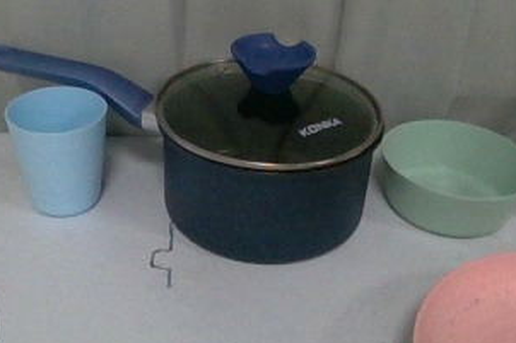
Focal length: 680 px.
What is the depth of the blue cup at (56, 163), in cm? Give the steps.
True size ≈ 10.2 cm
Edges: (56, 87), (56, 215)
Size in pixels = 215 - 87 = 128 px
Depth = focal length × true size / size in pixels = 680 × 10.2 / 128 = 54.2 cm
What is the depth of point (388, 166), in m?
0.54
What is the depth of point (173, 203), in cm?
52.4
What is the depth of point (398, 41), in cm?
56.5
